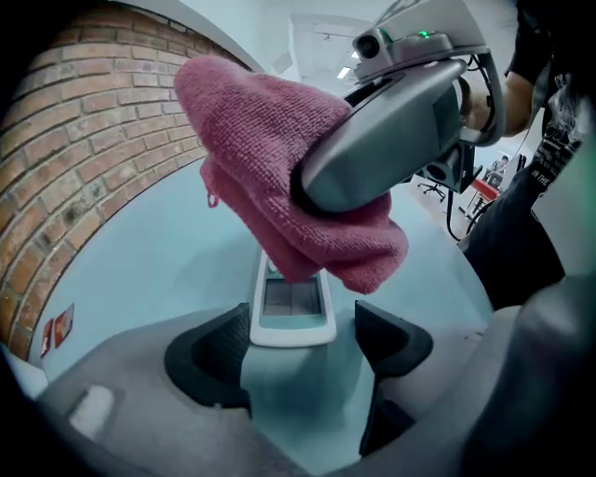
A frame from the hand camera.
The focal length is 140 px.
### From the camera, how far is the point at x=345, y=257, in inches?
2.9 in

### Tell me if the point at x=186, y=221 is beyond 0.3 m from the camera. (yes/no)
No

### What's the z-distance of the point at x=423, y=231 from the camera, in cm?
18.5 cm

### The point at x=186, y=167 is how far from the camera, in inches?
17.9 in

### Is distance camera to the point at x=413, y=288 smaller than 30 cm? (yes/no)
Yes

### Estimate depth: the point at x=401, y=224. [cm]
19.2 cm

